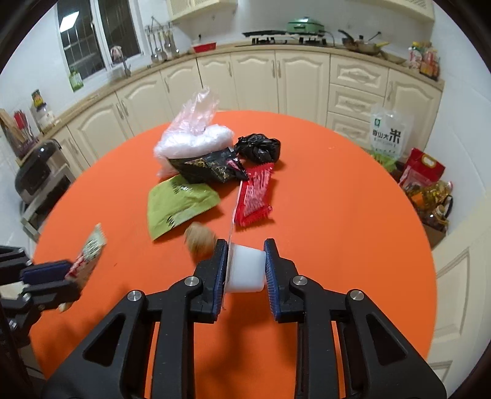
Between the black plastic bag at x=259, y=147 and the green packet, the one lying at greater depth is the black plastic bag.
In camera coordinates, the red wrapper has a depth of 171mm.
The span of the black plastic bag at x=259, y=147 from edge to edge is 49mm.
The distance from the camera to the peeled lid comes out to 106mm.
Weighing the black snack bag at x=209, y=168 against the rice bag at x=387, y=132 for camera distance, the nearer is the black snack bag.
